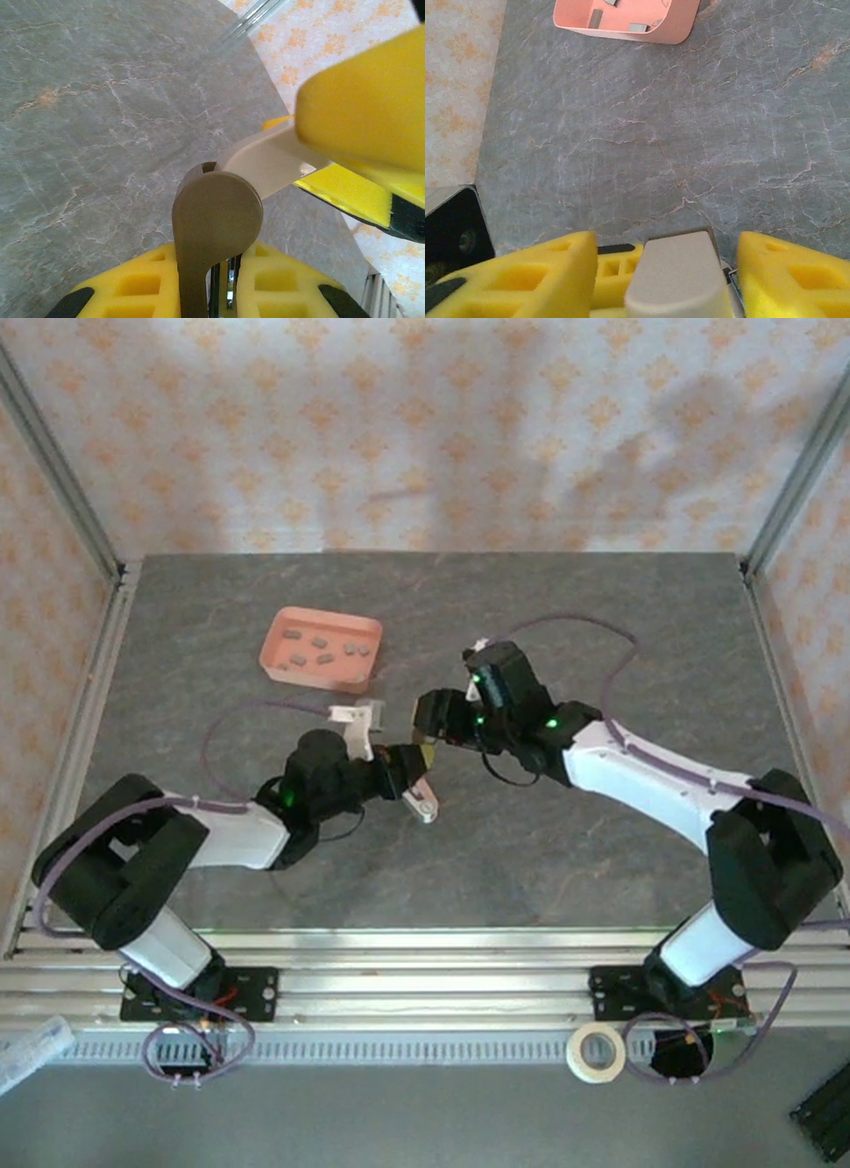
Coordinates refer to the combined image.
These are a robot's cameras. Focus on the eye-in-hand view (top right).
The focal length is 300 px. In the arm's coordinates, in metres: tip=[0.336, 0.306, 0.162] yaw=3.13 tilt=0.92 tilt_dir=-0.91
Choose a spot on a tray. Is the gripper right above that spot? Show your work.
Tray: at (679, 11)
Going straight down, the gripper lands at: (801, 220)
Error right in the image ≈ -0.073 m
Error up in the image ≈ 0.168 m
Image right, in the arm's axes = (cos(yaw), sin(yaw)) = (cos(3.13), sin(3.13)) = (-1.000, 0.012)
Image up, in the arm's axes = (-sin(yaw), cos(yaw)) = (-0.012, -1.000)
Move = error right × image right + error up × image up = -0.073 × (-1.000, 0.012) + 0.168 × (-0.012, -1.000) = (0.071, -0.169) m
New position = tip + move = (0.336, 0.306) + (0.071, -0.169) = (0.407, 0.137) m
Distance to move = √(0.071² + (-0.169)²) = 0.183 m
Lined up (within 0.02 m)? 0.183 ≥ 0.02, so no
